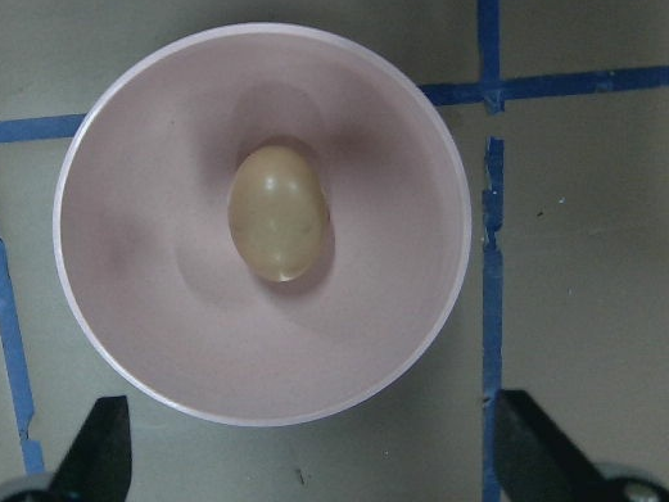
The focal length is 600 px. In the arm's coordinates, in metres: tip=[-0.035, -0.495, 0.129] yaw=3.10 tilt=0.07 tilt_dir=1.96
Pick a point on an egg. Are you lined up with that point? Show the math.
Egg: at (279, 216)
Spot straight below the gripper: (282, 275)
Gap right in the picture ~ -0.002 m
Gap up in the picture ~ 0.035 m
Picture right, in the arm's axes = (cos(yaw), sin(yaw)) = (cos(3.10), sin(3.10)) = (-0.999, 0.042)
Picture up, in the arm's axes = (-sin(yaw), cos(yaw)) = (-0.042, -0.999)
Move = gap right * picture right + gap up * picture up = -0.002 * (-0.999, 0.042) + 0.035 * (-0.042, -0.999) = (0.001, -0.035) m
New position = tip + move = (-0.035, -0.495) + (0.001, -0.035) = (-0.034, -0.530) m
Distance to move = sqrt(0.001**2 + (-0.035)**2) = 0.035 m
Lined up (within 0.02 m)? 0.035 >= 0.02, so no
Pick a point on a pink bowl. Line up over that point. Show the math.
Pink bowl: at (227, 347)
Spot straight below the gripper: (282, 275)
Gap right in the picture ~ -0.026 m
Gap up in the picture ~ -0.025 m
Picture right, in the arm's axes = (cos(yaw), sin(yaw)) = (cos(3.10), sin(3.10)) = (-0.999, 0.042)
Picture up, in the arm's axes = (-sin(yaw), cos(yaw)) = (-0.042, -0.999)
Move = gap right * picture right + gap up * picture up = -0.026 * (-0.999, 0.042) + (-0.025) * (-0.042, -0.999) = (0.027, 0.024) m
New position = tip + move = (-0.035, -0.495) + (0.027, 0.024) = (-0.008, -0.471) m
Distance to move = sqrt(0.027**2 + 0.024**2) = 0.036 m
Lined up to begin with (within 0.02 m)? 0.036 >= 0.02, so no
